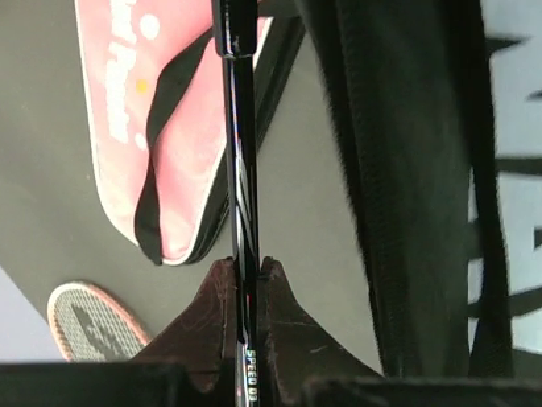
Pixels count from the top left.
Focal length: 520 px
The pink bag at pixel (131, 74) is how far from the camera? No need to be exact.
Looks like 12 inches.
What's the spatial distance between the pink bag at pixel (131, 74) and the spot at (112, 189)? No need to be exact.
About 4 inches.
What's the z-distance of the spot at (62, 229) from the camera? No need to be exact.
The depth is 20 inches.
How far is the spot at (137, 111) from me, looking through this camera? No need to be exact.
Close to 13 inches.
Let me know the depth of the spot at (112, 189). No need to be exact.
Maybe 15 inches.
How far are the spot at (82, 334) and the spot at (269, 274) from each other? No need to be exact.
It comes to 21 inches.
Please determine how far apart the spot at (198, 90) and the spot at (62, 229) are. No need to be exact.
Close to 12 inches.
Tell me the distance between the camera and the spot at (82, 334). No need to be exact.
The depth is 24 inches.
